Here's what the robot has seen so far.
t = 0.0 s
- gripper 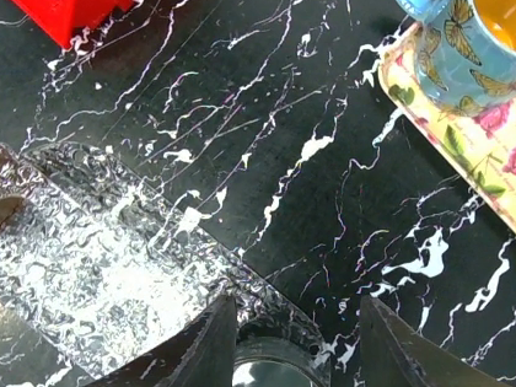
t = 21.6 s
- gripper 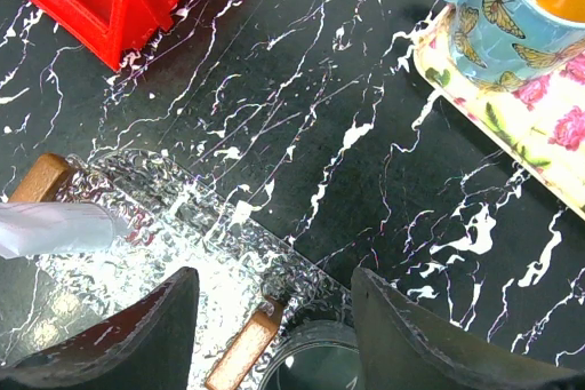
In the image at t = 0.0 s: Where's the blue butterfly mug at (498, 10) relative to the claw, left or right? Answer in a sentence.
The blue butterfly mug at (498, 10) is positioned to the gripper's right.

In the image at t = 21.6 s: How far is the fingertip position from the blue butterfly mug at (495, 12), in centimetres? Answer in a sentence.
The Euclidean distance from the gripper fingertips to the blue butterfly mug at (495, 12) is 22.7 centimeters.

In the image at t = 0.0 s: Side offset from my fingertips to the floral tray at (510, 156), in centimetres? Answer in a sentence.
The left/right displacement of the floral tray at (510, 156) relative to the tool tip is 16.5 centimeters to the right.

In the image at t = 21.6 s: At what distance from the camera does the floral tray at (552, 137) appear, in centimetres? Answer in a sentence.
The scene depth at the floral tray at (552, 137) is 34.8 centimeters.

